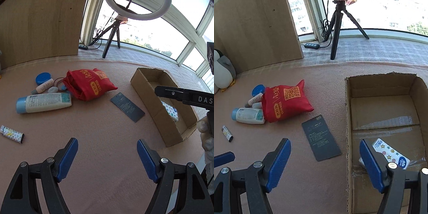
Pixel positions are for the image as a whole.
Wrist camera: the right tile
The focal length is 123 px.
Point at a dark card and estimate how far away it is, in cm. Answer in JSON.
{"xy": [321, 137], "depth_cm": 24.6}
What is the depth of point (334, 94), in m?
0.297
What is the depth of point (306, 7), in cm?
34.3
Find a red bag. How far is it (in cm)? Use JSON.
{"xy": [284, 103], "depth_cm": 25.4}
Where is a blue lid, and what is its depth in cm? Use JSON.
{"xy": [258, 89], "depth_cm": 35.7}
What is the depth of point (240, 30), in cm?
32.8
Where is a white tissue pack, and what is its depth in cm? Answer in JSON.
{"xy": [391, 153], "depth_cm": 16.8}
